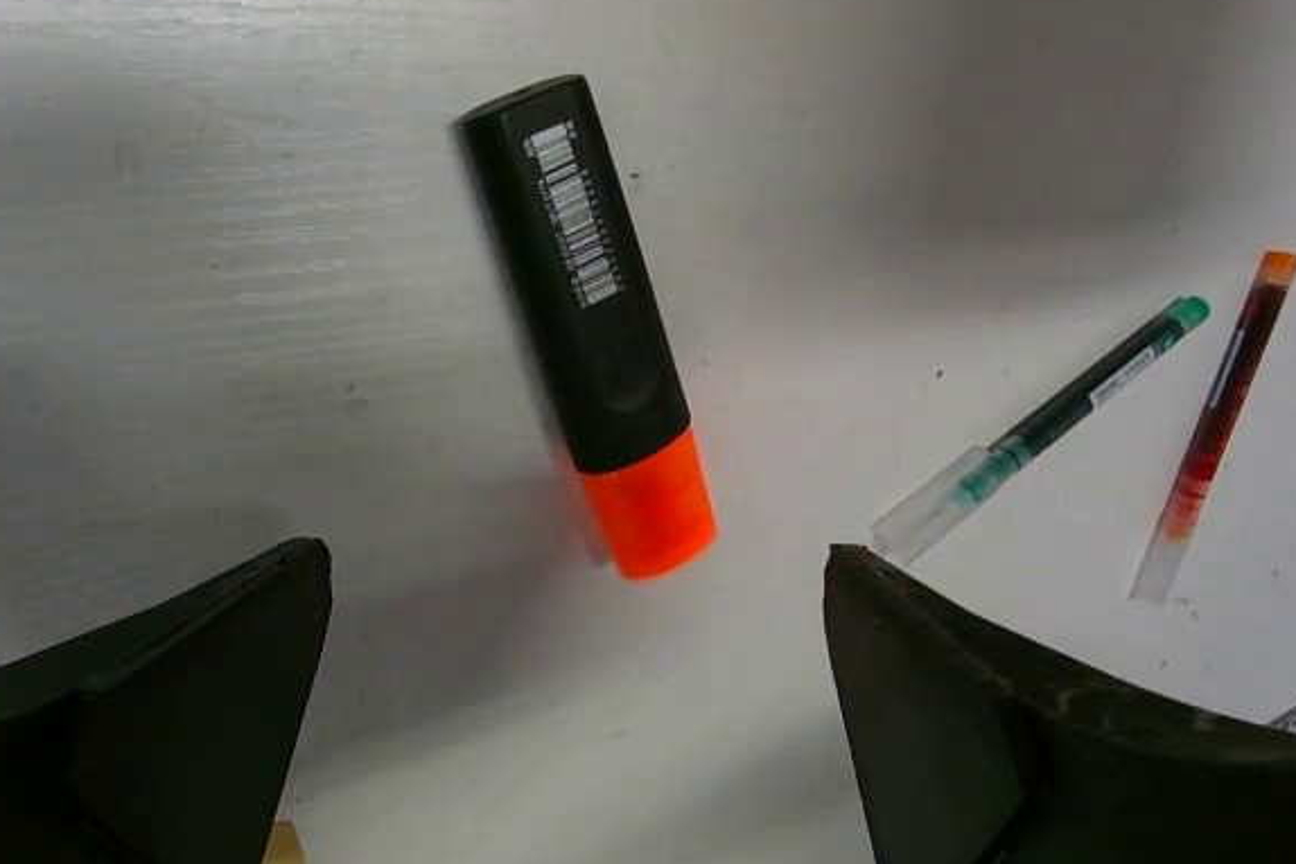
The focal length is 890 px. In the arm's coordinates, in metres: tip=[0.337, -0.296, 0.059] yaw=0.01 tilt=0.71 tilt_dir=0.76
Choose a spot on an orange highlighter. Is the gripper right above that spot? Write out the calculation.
Orange highlighter: at (538, 147)
Spot straight below the gripper: (468, 470)
Gap right in the picture ≈ 0.011 m
Gap up in the picture ≈ 0.063 m
Picture right, in the arm's axes = (cos(yaw), sin(yaw)) = (cos(0.01), sin(0.01)) = (1.000, 0.010)
Picture up, in the arm's axes = (-sin(yaw), cos(yaw)) = (-0.010, 1.000)
Move = gap right × picture right + gap up × picture up = 0.011 × (1.000, 0.010) + 0.063 × (-0.010, 1.000) = (0.010, 0.063) m
New position = tip + move = (0.337, -0.296) + (0.010, 0.063) = (0.347, -0.233) m
Distance to move = √(0.010² + 0.063²) = 0.064 m
Lined up (within 0.02 m)? 0.064 ≥ 0.02, so no
